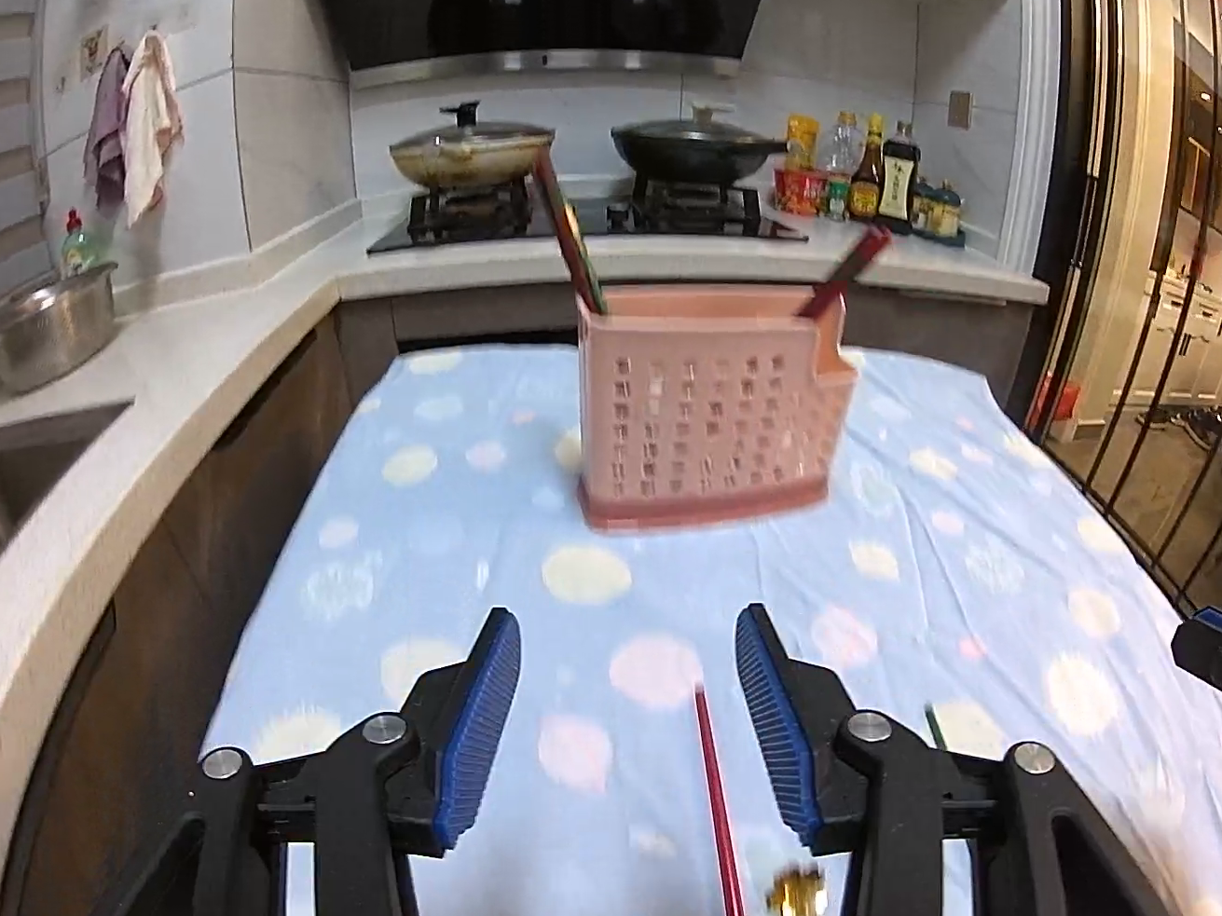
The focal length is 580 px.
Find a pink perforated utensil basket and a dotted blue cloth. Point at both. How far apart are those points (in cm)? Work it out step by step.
Pink perforated utensil basket: at (702, 414), depth ≈ 34.2 cm
Dotted blue cloth: at (456, 535), depth ≈ 37.1 cm
Difference in the image plane ≈ 17.7 cm
Depth difference = 37.1 - 34.2 = 2.9 cm
Total distance = sqrt(difference in the image plane^2 + depth difference^2) = sqrt(17.7^2 + 2.9^2) = 17.9 cm
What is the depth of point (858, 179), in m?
1.147
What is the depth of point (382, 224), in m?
1.085
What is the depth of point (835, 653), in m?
0.298
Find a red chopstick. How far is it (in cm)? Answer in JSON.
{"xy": [725, 852], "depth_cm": 20.5}
